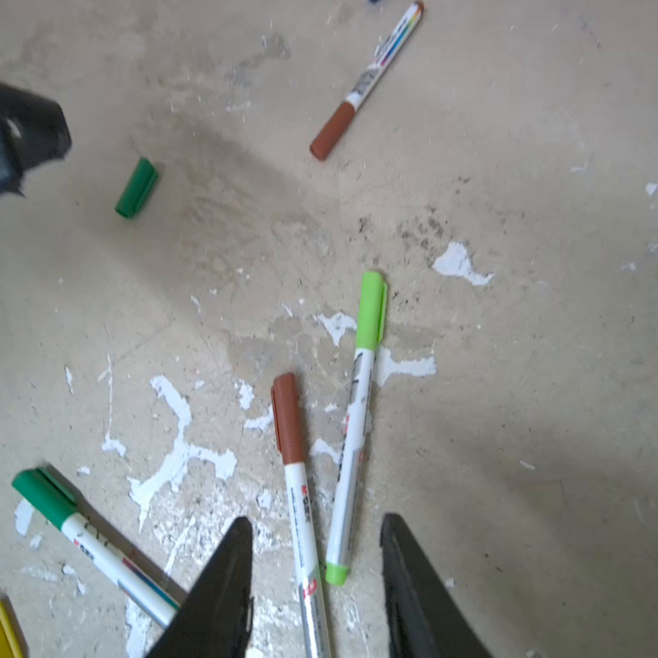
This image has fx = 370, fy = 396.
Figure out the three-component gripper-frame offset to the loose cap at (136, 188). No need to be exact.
12 cm left, 5 cm up, 21 cm forward
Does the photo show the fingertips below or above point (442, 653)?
above
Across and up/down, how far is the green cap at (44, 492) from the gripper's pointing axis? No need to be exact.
14 cm left, 7 cm down
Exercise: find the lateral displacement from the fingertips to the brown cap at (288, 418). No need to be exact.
1 cm left
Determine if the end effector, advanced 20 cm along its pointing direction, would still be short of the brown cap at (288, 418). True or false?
false
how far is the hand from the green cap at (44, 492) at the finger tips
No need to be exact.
about 18 cm
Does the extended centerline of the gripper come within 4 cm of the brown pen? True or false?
false
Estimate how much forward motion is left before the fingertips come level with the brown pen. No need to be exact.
about 6 cm
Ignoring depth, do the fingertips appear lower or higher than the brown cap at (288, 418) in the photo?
lower
